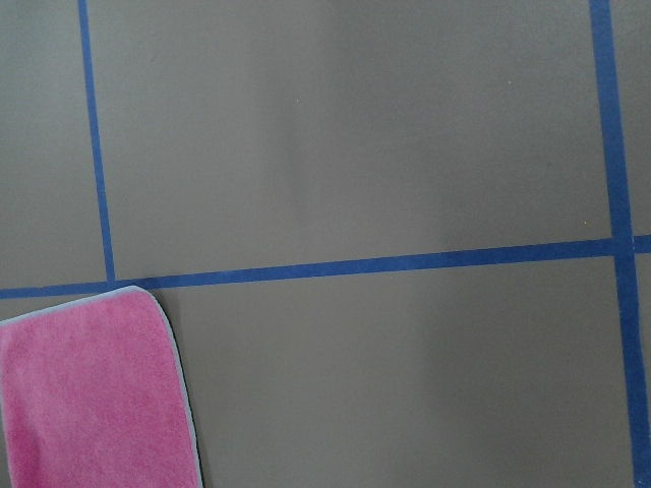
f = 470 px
the surface at (426, 412) observed depth - 31 cm.
the surface at (594, 455) observed depth - 27 cm.
the surface at (87, 130) observed depth - 43 cm.
